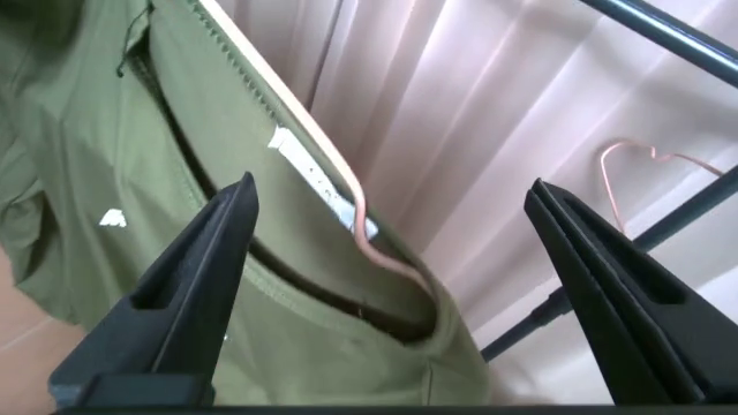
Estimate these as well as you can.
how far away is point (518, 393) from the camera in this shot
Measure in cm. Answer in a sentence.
The range from the camera to point (518, 393) is 101.0 centimeters.
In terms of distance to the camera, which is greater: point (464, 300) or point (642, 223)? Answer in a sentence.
Of point (464, 300) and point (642, 223), the one farther from the camera is point (464, 300).
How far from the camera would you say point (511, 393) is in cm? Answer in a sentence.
The camera depth at point (511, 393) is 102.5 centimeters.
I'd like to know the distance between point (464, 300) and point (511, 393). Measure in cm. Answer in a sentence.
From point (464, 300) to point (511, 393) it is 35.4 centimeters.
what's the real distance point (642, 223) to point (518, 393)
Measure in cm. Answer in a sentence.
In the real scene, point (642, 223) and point (518, 393) are separated by 64.4 centimeters, point to point.
